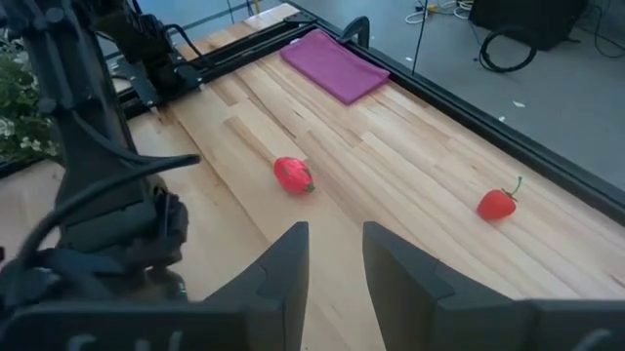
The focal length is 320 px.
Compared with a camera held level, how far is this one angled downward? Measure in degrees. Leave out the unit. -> 53
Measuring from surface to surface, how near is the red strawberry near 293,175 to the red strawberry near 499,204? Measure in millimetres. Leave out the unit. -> 235
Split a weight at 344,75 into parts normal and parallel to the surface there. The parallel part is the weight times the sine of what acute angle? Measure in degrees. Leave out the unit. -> 3
